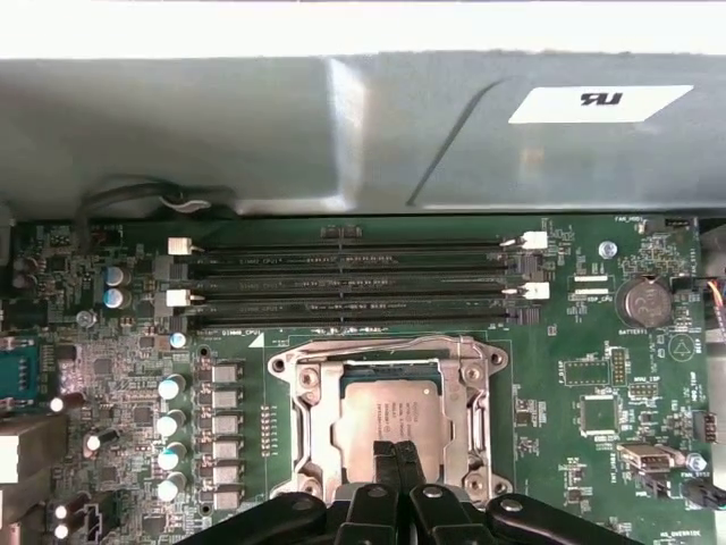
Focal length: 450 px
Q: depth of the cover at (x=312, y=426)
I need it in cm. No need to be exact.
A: 18 cm
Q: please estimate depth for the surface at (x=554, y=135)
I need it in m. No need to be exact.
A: 0.11 m
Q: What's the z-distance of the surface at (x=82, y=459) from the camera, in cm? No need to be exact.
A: 19 cm
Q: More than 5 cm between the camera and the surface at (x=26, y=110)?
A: yes
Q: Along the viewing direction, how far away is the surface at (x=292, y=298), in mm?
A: 194 mm
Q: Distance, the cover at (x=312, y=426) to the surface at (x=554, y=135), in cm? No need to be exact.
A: 14 cm
